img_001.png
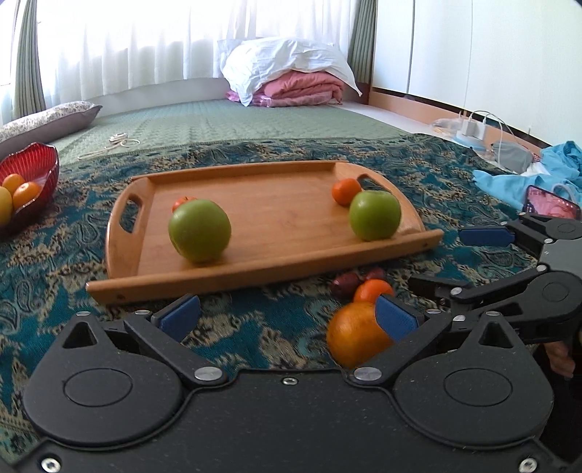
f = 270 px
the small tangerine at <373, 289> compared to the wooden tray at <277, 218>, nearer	the small tangerine
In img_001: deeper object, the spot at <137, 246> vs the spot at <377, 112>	the spot at <377, 112>
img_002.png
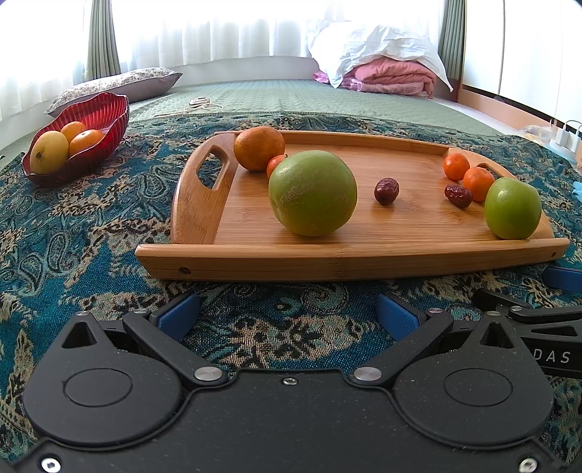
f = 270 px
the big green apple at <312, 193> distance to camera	16cm
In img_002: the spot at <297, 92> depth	96cm
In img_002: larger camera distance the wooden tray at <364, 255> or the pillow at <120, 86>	the pillow
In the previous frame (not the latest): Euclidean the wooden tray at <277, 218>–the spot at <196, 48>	152cm
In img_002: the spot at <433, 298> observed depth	15cm
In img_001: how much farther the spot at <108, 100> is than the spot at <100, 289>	105cm
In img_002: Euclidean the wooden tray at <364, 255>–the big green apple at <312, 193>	5cm
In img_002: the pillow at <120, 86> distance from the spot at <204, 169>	106cm
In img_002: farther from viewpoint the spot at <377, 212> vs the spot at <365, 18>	the spot at <365, 18>
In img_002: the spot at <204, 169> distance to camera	30cm
